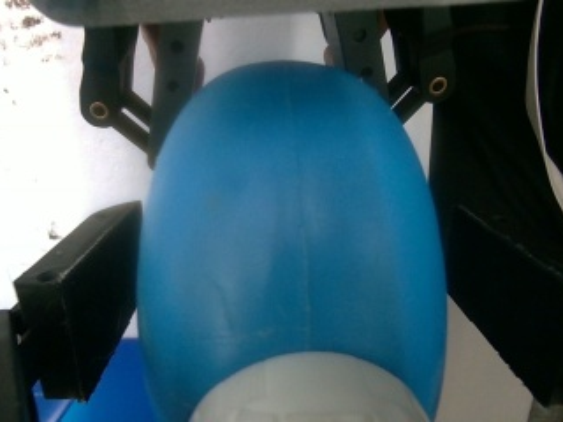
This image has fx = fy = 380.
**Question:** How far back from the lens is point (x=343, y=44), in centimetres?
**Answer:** 10.2 centimetres

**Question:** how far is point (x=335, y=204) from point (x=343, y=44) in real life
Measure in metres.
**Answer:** 0.056 metres

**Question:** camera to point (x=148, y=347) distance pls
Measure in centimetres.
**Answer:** 6.9 centimetres

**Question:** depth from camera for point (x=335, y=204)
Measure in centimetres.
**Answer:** 6.7 centimetres

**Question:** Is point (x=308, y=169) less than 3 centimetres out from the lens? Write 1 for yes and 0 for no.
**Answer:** 0

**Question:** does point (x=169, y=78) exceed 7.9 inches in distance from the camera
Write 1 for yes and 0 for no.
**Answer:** 0

